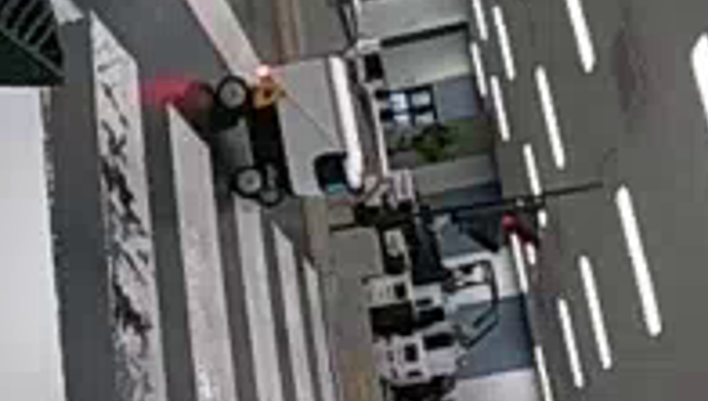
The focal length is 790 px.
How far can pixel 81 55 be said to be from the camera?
2733 millimetres

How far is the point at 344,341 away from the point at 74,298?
518.6cm

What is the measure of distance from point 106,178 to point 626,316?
5775 mm

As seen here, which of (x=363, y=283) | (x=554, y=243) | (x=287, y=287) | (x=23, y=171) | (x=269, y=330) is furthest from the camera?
(x=554, y=243)

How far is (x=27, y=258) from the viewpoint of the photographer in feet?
2.00

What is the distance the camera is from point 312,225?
6816 mm

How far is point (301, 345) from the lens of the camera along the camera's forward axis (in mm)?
5405

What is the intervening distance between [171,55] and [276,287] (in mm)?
1773

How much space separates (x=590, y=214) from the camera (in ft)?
26.50

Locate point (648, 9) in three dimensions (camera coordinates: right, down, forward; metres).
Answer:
(1.962, -1.266, 5.376)

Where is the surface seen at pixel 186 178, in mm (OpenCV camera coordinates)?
(-767, -92, 3608)

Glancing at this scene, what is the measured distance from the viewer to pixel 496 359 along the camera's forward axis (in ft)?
48.75

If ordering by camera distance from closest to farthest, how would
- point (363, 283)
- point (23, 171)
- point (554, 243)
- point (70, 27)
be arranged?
point (23, 171)
point (70, 27)
point (363, 283)
point (554, 243)

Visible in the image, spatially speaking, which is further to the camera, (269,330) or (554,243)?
(554,243)

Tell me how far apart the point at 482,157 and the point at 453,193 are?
0.85 m

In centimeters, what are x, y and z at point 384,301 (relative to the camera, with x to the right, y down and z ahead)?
(36.4, 122.9, 937.3)

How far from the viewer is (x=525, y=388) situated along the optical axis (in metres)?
14.59

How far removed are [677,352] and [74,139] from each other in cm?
488.0

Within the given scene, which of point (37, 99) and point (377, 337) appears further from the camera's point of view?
point (377, 337)

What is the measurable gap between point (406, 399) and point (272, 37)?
212.12 inches

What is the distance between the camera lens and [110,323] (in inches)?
98.07

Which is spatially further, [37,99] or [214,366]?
[214,366]

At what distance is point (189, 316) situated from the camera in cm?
323.9
